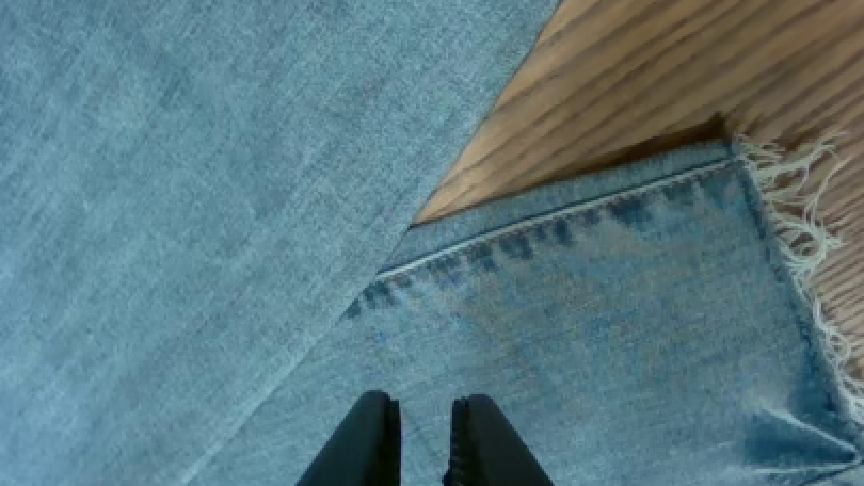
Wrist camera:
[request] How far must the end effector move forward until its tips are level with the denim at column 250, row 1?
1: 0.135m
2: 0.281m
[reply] 1
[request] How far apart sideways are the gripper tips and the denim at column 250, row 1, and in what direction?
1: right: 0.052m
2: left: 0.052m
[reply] 2
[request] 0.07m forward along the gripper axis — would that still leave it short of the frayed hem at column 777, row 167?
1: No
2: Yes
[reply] 2
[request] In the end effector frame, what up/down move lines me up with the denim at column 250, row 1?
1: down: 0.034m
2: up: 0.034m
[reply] 2
